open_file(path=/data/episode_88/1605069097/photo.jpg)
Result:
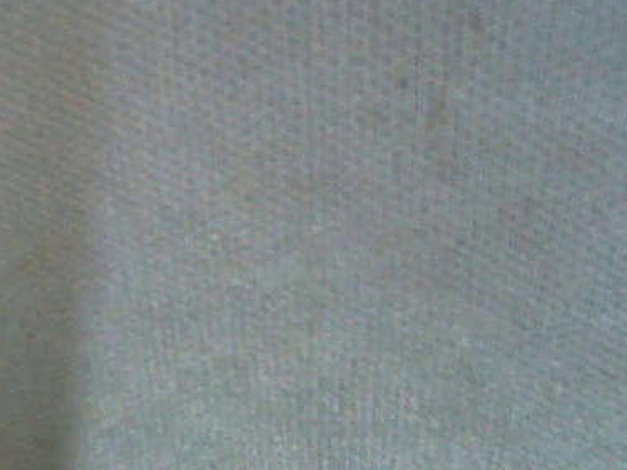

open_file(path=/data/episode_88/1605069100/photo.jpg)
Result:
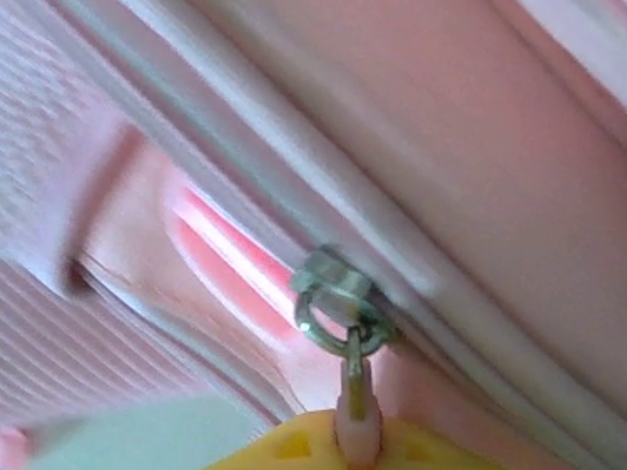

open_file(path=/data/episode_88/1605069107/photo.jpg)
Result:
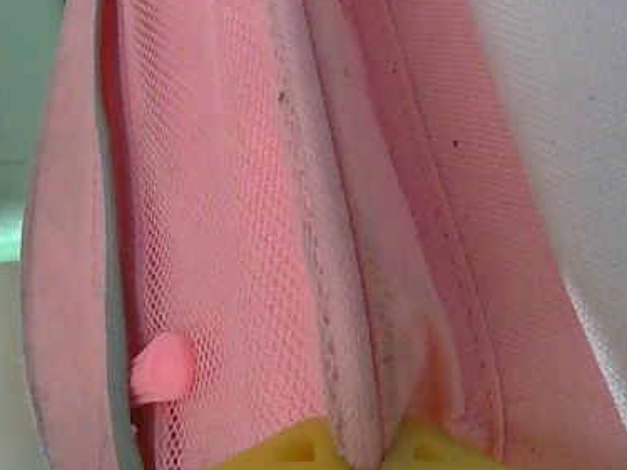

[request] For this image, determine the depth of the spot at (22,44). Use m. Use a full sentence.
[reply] The spot at (22,44) has a depth from the camera of 0.453 meters.
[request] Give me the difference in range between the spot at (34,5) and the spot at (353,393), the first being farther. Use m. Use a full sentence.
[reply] The distance from the camera to the spot at (34,5) exceeds that to the spot at (353,393) by 0.377 meters.
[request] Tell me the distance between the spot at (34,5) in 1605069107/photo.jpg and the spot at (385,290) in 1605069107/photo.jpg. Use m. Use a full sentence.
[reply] Going straight from the spot at (34,5) in 1605069107/photo.jpg to the spot at (385,290) in 1605069107/photo.jpg covers 0.453 meters.
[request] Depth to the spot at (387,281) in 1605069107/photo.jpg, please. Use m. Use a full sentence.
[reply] The spot at (387,281) in 1605069107/photo.jpg appears at a camera distance of 0.093 meters.
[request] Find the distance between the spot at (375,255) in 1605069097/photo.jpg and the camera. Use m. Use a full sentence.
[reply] The camera sees the spot at (375,255) in 1605069097/photo.jpg at a depth of 0.054 meters.
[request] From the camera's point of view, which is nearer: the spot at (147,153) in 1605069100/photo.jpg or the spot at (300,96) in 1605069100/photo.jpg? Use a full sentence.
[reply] Looking at the spot at (147,153) in 1605069100/photo.jpg and the spot at (300,96) in 1605069100/photo.jpg, what sits nearer the lens is the spot at (300,96) in 1605069100/photo.jpg.
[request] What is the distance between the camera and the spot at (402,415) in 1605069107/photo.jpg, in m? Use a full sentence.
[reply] The camera depth at the spot at (402,415) in 1605069107/photo.jpg is 0.089 meters.
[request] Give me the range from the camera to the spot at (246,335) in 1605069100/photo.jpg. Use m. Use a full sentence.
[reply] In camera coordinates, the spot at (246,335) in 1605069100/photo.jpg has a depth of 0.129 meters.
